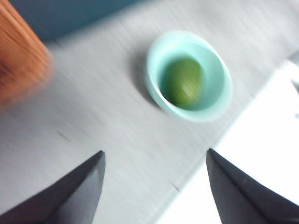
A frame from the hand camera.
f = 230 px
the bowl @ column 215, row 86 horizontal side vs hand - right
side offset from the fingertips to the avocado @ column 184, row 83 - right 36 millimetres
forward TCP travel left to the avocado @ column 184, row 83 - 198 millimetres
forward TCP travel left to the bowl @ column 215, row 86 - 224 millimetres
